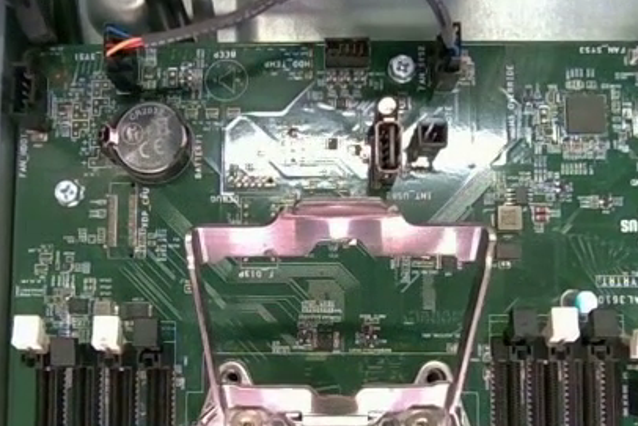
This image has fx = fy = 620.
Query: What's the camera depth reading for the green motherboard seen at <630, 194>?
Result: Approximately 0.174 m
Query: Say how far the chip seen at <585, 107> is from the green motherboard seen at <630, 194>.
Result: Approximately 0.028 m
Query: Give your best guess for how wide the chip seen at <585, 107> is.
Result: Approximately 0.012 m
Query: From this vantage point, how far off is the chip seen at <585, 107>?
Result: Approximately 0.175 m
